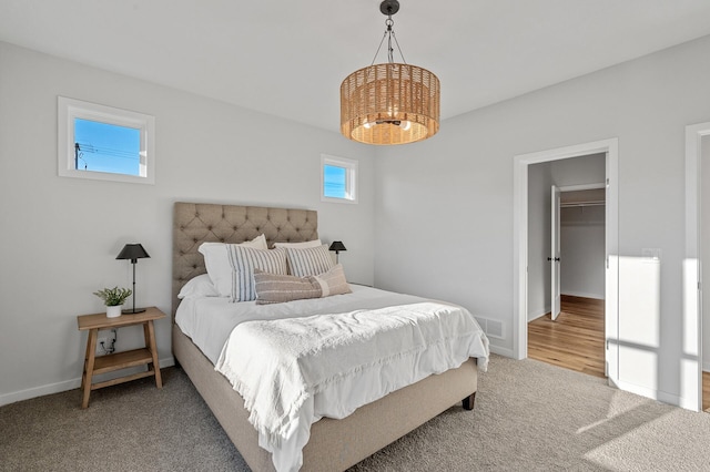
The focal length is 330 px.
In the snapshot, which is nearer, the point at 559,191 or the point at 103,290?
the point at 103,290

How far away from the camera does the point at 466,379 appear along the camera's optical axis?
2.29m

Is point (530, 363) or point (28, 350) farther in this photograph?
point (530, 363)

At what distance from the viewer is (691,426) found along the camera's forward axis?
2143 millimetres

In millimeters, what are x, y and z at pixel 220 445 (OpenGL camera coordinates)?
(-800, -1247, -1929)

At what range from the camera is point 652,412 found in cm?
231

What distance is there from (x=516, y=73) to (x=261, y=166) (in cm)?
270

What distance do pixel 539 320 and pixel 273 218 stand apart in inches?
160

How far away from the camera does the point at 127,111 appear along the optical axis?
2873 millimetres

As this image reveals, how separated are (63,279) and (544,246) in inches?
230

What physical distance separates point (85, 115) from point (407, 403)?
133 inches

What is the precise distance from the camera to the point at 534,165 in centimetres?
469

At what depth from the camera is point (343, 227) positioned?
449 cm

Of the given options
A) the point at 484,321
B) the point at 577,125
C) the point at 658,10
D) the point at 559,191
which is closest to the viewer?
the point at 658,10

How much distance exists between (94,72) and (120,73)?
179mm

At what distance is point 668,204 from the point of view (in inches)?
97.1

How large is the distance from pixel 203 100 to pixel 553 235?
187 inches

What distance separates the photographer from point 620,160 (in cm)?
270

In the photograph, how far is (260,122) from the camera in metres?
3.70

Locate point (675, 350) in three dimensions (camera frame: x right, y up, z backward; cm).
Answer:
(239, -86, -243)

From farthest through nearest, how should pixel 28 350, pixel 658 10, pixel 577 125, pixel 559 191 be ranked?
pixel 559 191, pixel 577 125, pixel 28 350, pixel 658 10

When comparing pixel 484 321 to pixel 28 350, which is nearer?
pixel 28 350

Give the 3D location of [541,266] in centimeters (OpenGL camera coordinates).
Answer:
(288, -47, -500)
